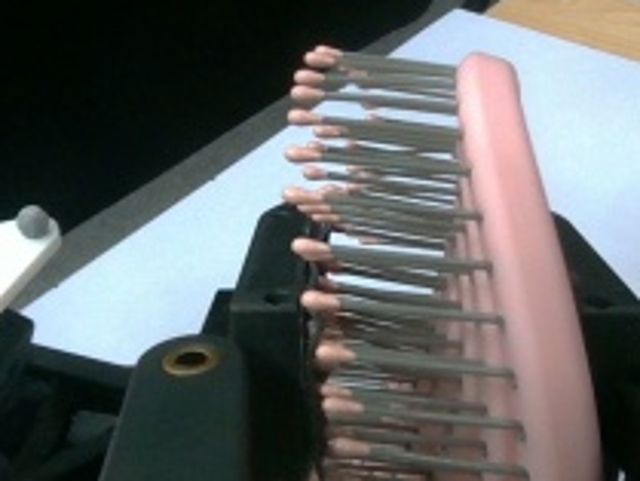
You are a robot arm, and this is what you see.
> Depth-wise, which is further back, the spot at pixel column 1, row 163 or the spot at pixel column 212, row 274? Reply in plain English.
Of the spot at pixel column 1, row 163 and the spot at pixel column 212, row 274, the one with the larger depth is the spot at pixel column 1, row 163.
> Depth-wise, which is further back, the spot at pixel column 451, row 393 or the spot at pixel column 13, row 421? Reply in plain English.
Of the spot at pixel column 451, row 393 and the spot at pixel column 13, row 421, the one with the larger depth is the spot at pixel column 13, row 421.
> Depth-wise, which is further back, the spot at pixel column 78, row 1 or the spot at pixel column 271, row 1? Reply in plain English.
Of the spot at pixel column 78, row 1 and the spot at pixel column 271, row 1, the one with the larger depth is the spot at pixel column 271, row 1.
> The spot at pixel column 13, row 421 and the spot at pixel column 271, row 1: distance? Reply in plain English.
Between the spot at pixel column 13, row 421 and the spot at pixel column 271, row 1, the distance is 124.8 centimetres.
> How far does the camera sit from the spot at pixel column 592, row 22? Reply in plain English.
From where the picture was taken, the spot at pixel column 592, row 22 is about 50.6 centimetres away.
> how far the spot at pixel column 592, row 22 from the spot at pixel column 78, row 1
Reply in plain English.
The spot at pixel column 78, row 1 lies at a distance from the spot at pixel column 592, row 22 of about 88.1 centimetres.
> Can you measure the spot at pixel column 451, row 393 to the spot at pixel column 1, row 163? Reply in plain English.
The Euclidean distance from the spot at pixel column 451, row 393 to the spot at pixel column 1, row 163 measures 123.3 centimetres.
